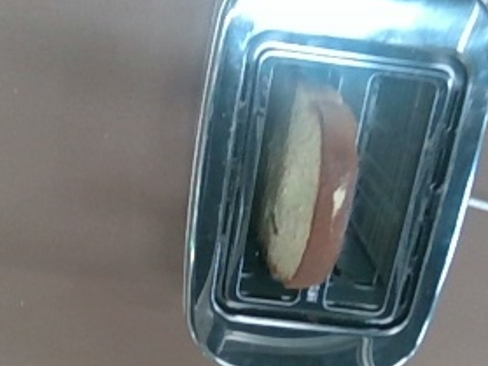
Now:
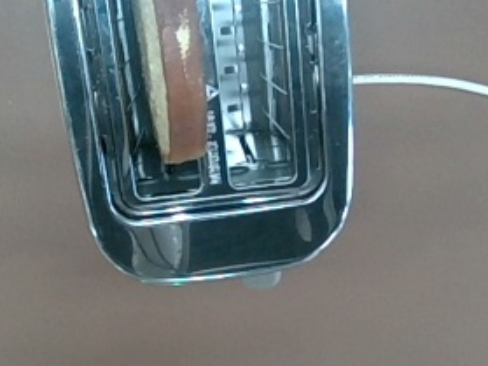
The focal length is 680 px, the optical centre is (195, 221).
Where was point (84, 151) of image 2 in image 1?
[205, 248]
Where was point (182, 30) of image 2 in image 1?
[340, 191]
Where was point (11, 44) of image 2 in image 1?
[123, 83]
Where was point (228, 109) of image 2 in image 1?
hidden
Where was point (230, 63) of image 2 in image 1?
hidden
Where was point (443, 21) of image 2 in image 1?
out of view
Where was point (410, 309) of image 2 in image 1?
out of view
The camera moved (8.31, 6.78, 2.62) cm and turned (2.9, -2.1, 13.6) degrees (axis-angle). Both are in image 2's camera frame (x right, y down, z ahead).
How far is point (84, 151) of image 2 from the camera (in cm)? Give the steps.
In image 1: (205, 248)
Lens distortion: small
Without the rotation = (205, 248) rotated by (-2.9, 2.1, -13.6) degrees = (240, 276)
Parallax in x = 240 - 84 = 156 px
Pixels from centre = 240 - 195 = 45 px
Depth = (focal length * move right - pixels from centre * move ahead) / parallax = (680 * 8.31 - 45 * 2.62) / 156 = (5650.8 - 117.9) / 156 = 5532.9 / 156 = 35.5 cm
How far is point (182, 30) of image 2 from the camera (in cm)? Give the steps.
In image 1: (340, 191)
Lens distortion: small
Without the rotation = (340, 191) rotated by (-2.9, 2.1, -13.6) degrees = (359, 189)
Parallax in x = 359 - 182 = 177 px
Pixels from centre = 359 - 195 = 164 px
Depth = (focal length * move right - pixels from centre * move ahead) / parallax = (680 * 8.31 - 164 * 2.62) / 177 = (5650.8 - 429.68) / 177 = 5221.12 / 177 = 29.5 cm
